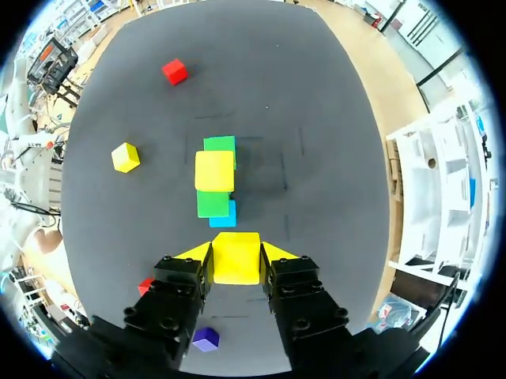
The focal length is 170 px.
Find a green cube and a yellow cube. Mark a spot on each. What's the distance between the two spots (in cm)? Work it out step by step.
Green cube: pixel (211, 203), depth ≈ 15.5 cm
Yellow cube: pixel (213, 165), depth ≈ 12.6 cm
Gap across the image ≈ 3.3 cm
Depth gap = 15.5 - 12.6 = 2.9 cm
Total distance = √(gap across the image² + depth gap²) = √(3.3² + 2.9²) = 4.4 cm
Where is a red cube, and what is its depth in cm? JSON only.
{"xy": [175, 70], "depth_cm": 20.2}
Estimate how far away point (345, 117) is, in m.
0.231
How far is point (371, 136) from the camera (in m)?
0.228
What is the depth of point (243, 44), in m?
0.243
